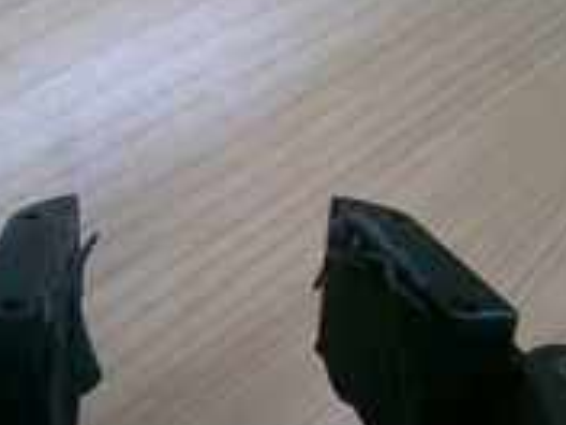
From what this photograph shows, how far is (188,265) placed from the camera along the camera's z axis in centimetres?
14.3

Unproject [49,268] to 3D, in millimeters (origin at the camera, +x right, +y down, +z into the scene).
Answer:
(-28, 7, 79)

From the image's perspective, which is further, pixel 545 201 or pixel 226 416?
pixel 545 201

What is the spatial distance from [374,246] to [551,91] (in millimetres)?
141

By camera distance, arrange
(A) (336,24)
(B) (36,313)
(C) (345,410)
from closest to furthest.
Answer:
1. (B) (36,313)
2. (C) (345,410)
3. (A) (336,24)

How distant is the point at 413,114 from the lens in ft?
0.612

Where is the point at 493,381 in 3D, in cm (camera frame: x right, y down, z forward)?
(2.2, 1.8, 8.0)

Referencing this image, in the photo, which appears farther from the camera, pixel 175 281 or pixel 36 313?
pixel 175 281

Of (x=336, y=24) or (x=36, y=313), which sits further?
(x=336, y=24)

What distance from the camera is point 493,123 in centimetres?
20.1

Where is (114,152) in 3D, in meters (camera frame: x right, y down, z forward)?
(-0.035, -0.012, 0.141)

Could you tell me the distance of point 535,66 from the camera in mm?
216

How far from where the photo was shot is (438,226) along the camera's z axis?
0.181 m

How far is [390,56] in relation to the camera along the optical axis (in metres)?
0.188

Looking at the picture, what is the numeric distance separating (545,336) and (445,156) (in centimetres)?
5.1

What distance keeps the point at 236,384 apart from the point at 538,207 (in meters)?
0.102

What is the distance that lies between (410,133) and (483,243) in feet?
0.108

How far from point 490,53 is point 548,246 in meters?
0.054

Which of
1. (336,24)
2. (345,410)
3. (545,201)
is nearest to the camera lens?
(345,410)

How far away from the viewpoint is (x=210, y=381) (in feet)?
0.455

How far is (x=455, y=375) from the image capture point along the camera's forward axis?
0.260 feet

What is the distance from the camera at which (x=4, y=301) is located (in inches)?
2.82

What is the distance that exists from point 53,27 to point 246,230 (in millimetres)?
59
